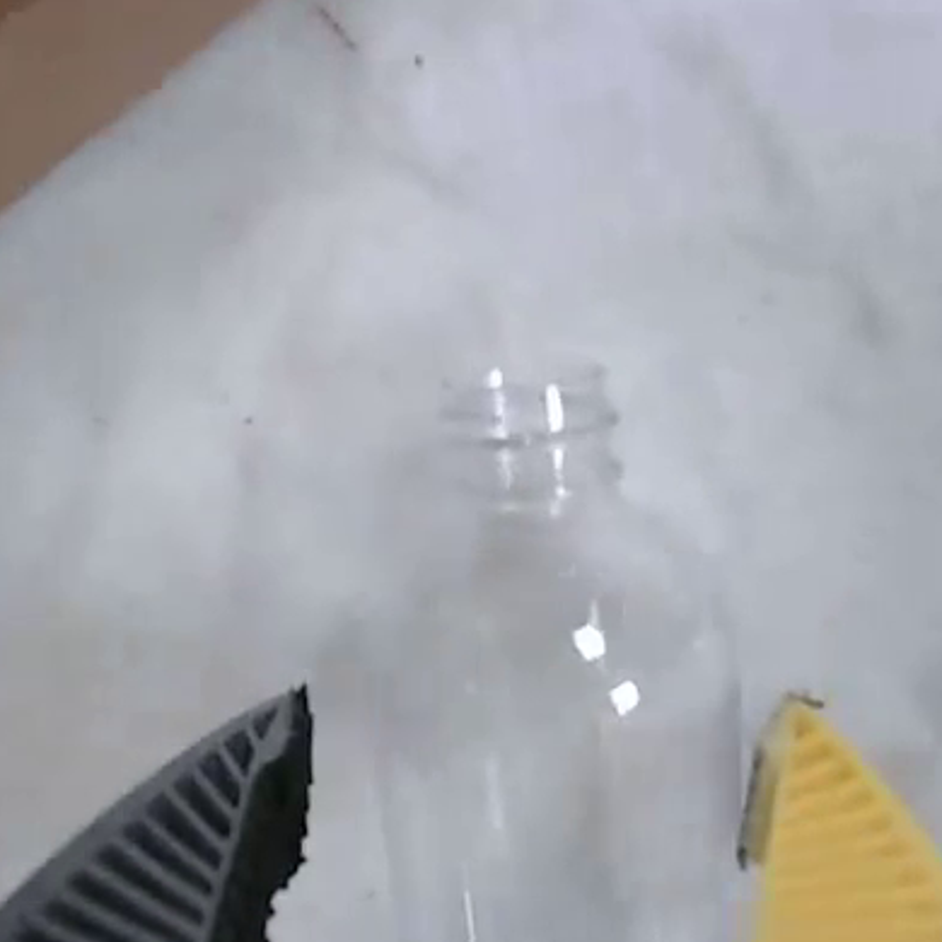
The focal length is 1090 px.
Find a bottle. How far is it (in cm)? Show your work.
Position in the image: (556, 747)
Opposite edges: (377, 774), (737, 733)
Span in the image = √((737 - 377)² + (774 - 733)²) = 362 px
Real span ≈ 5.0 cm
Depth = focal length × real span / span in the image = 1090 × 5.0 / 362 = 15.1 cm
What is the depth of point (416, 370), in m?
0.139
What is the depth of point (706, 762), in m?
0.150
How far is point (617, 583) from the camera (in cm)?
14.6
